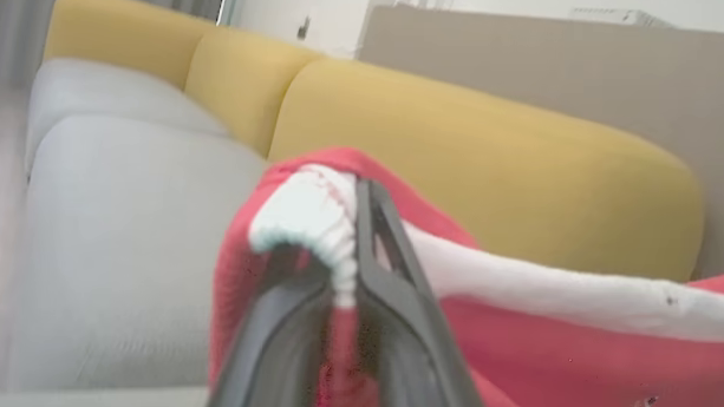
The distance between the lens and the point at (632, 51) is 1.1m.
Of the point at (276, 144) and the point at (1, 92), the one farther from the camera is the point at (1, 92).
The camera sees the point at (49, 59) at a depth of 2.6m.
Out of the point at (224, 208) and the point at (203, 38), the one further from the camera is the point at (203, 38).
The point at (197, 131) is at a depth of 1.7m.
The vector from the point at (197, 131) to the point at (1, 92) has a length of 2.0m.
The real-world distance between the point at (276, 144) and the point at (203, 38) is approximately 1.2m.
